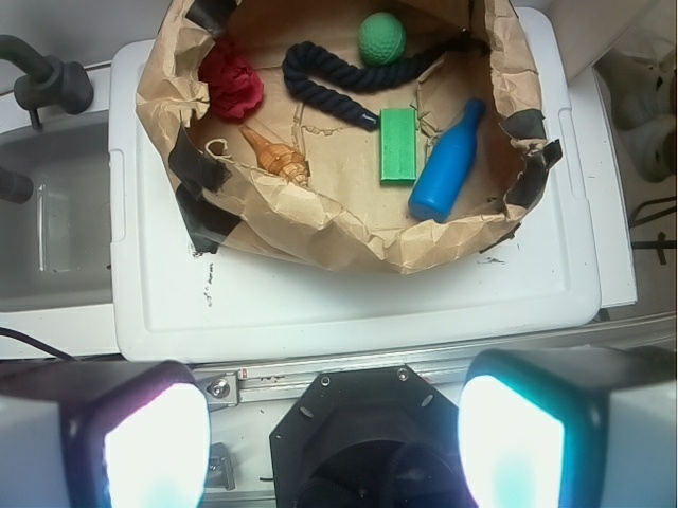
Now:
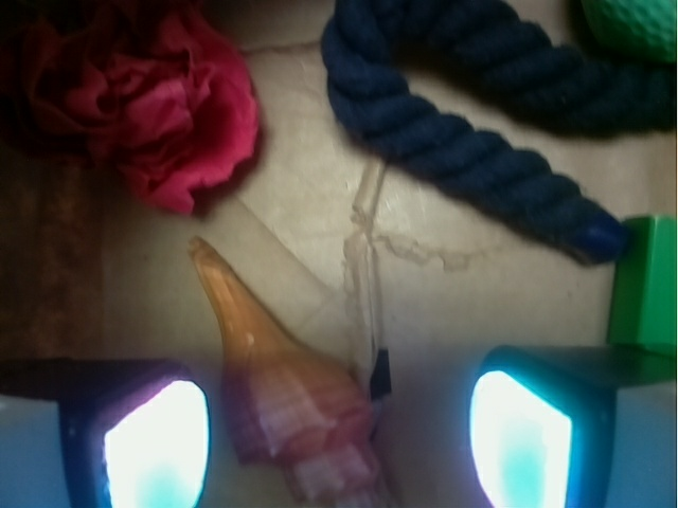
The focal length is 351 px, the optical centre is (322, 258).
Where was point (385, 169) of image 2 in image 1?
[303, 105]
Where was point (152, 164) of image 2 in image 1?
[230, 100]
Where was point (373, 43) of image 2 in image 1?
[297, 65]
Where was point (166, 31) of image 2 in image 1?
[238, 60]
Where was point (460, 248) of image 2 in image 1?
[329, 128]
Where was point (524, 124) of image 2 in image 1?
[346, 90]
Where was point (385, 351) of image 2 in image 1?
[307, 162]
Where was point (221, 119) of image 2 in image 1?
[251, 88]
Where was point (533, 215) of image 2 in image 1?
[346, 112]
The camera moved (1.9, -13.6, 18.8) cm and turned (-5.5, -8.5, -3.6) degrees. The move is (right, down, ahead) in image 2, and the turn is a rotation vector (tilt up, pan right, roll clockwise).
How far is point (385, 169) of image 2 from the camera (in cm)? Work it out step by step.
Same point in image 1: (303, 105)
Lens distortion: small
With the camera's turn undone = (303, 105) rotated by (5.5, 8.5, 3.6) degrees = (367, 63)
Parallax in y = 63 − 169 = -106 px
Pixels from centre = 63 − 258 = -195 px
Depth = (focal length × move down − pixels from centre × move ahead) ÷ parallax = (351 × (-13.6) − (-195) × 18.8) ÷ (-106) = (-4773.6 − (-3666)) ÷ (-106) = -1107.6 ÷ (-106) = 10.4 cm
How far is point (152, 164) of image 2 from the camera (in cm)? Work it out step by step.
Same point in image 1: (230, 100)
Lens distortion: small
With the camera's turn undone = (230, 100) rotated by (5.5, 8.5, 3.6) degrees = (292, 58)
Parallax in x = 292 − 152 = 140 px
Pixels from centre = 292 − 322 = -30 px
Depth = (focal length × move right − pixels from centre × move ahead) ÷ parallax = (351 × 1.9 − (-30) × 18.8) ÷ 140 = (666.9 − (-564)) ÷ 140 = 1230.9 ÷ 140 = 8.8 cm
